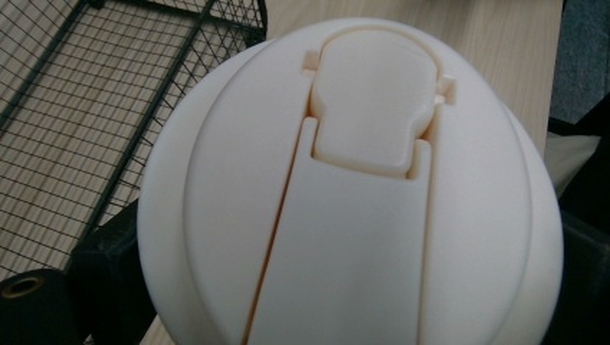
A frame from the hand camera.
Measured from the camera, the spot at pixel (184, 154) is 75 mm away.
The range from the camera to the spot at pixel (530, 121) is 272 mm.
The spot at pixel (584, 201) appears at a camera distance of 316 mm.
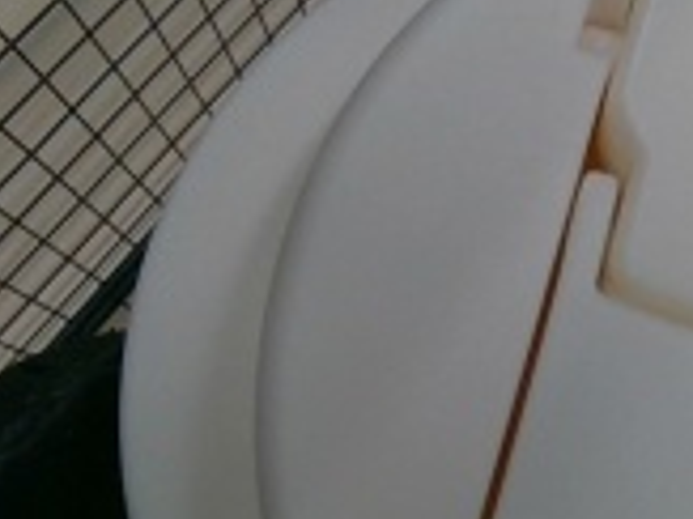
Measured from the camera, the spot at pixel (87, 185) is 279 mm away.
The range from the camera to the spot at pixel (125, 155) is 280 mm.
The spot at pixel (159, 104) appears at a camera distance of 285 mm.
